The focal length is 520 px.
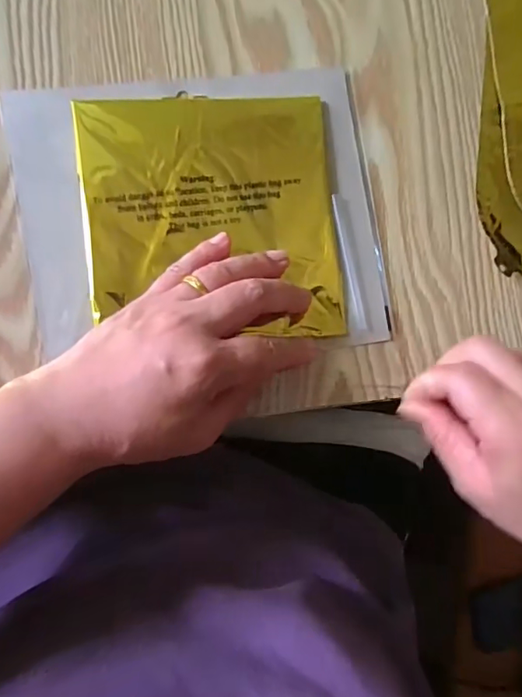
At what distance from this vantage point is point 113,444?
0.769ft

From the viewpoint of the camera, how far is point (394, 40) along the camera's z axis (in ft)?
1.09

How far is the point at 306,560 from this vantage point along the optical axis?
334 millimetres

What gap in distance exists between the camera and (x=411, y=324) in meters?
0.31

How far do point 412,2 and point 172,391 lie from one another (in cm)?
28.8

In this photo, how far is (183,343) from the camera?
0.773ft

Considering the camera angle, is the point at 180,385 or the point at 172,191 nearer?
the point at 180,385

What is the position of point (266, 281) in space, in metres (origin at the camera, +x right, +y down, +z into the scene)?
(0.003, -0.033, 0.266)

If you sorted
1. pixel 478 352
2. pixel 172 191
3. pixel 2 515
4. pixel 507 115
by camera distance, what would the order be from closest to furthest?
pixel 2 515 → pixel 478 352 → pixel 172 191 → pixel 507 115

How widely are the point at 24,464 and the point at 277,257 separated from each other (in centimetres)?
16.7

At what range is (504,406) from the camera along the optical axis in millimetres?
232

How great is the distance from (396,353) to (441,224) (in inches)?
3.39

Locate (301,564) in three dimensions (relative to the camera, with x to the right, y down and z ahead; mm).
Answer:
(27, 141, 329)

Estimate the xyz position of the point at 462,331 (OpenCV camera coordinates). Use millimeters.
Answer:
(124, -10, 315)

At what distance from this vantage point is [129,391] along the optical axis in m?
0.23

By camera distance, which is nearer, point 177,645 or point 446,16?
point 177,645

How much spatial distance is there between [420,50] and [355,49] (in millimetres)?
42

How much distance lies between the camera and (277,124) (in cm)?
30.9

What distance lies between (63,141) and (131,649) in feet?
0.87

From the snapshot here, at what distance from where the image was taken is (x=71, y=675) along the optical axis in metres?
0.22

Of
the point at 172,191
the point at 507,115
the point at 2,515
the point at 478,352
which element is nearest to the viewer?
the point at 2,515

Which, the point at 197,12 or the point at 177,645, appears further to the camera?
the point at 197,12

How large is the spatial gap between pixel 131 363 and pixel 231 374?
46 mm
